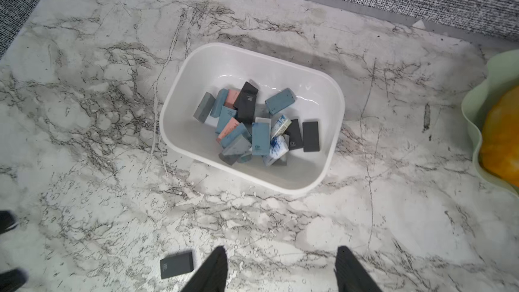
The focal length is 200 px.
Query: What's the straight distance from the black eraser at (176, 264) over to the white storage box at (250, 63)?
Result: About 30.7 centimetres apart.
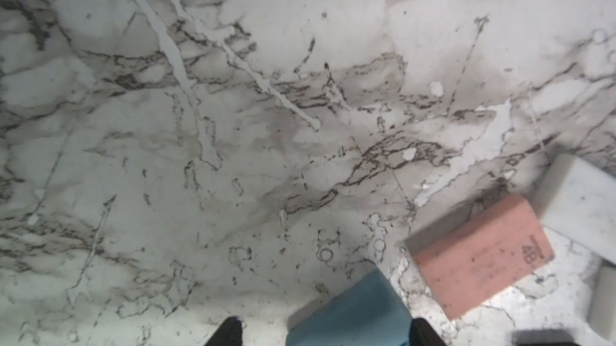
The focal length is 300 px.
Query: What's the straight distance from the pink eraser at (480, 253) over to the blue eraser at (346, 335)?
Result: About 5.4 centimetres apart.
